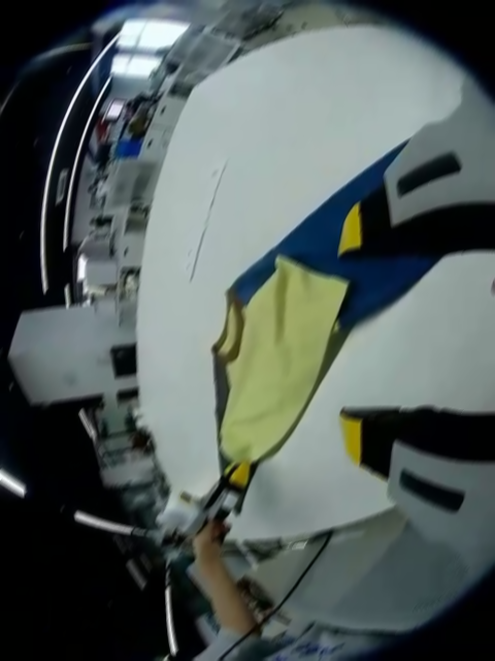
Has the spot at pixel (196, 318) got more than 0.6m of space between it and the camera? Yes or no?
no
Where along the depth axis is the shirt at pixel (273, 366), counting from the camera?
0.298m
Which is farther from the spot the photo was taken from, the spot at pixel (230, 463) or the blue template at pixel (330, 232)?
the spot at pixel (230, 463)
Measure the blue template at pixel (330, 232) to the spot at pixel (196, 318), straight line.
0.360m
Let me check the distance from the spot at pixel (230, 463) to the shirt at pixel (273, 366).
0.312m
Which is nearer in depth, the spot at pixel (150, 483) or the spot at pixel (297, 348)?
the spot at pixel (297, 348)
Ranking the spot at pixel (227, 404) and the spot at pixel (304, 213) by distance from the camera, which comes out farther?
the spot at pixel (227, 404)
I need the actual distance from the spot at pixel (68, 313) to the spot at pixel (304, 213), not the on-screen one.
3.622m
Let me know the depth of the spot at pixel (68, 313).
2.500m
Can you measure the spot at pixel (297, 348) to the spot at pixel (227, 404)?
0.232m
